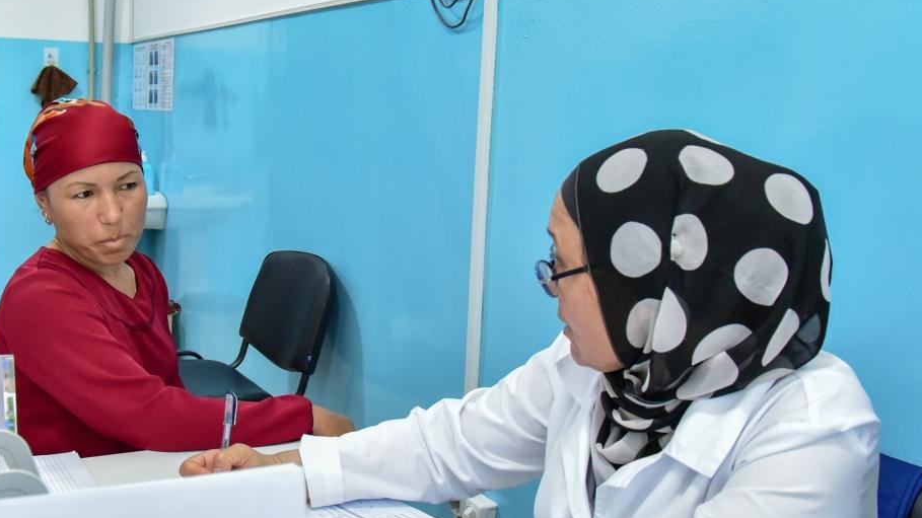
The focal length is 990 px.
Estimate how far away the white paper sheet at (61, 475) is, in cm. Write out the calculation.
Edge pixels: (34, 456), (95, 485)
Actual size ~ 11.0 cm
Size in the image = sqrt((95 - 34)**2 + (485 - 456)**2) = 68 px
Depth = focal length * actual size / size in the image = 990 * 11.0 / 68 = 160.1 cm
